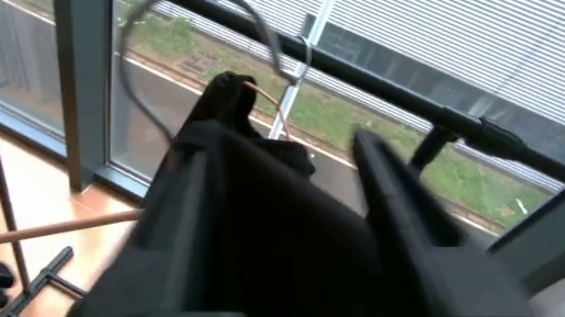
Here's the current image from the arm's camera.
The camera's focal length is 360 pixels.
1. camera distance: the spot at (358, 105) less than the spot at (100, 116)?
yes
2. Need to know how much deeper the spot at (192, 92) is than the spot at (466, 86).
The spot at (192, 92) is farther by 0.305 m.
3. Need the farther of the spot at (419, 45) and the spot at (527, 236) from the camera.
Probably the spot at (527, 236).
4. If you measured straight from the spot at (466, 86) to the spot at (100, 116) with a ruler, what would you get?
Straight line: 1.158 m.
5. How far away from the viewer does the spot at (547, 136) sit?
0.843 m from the camera.
6. need distance the spot at (358, 105) to the spot at (192, 92)
It comes to 0.527 m.
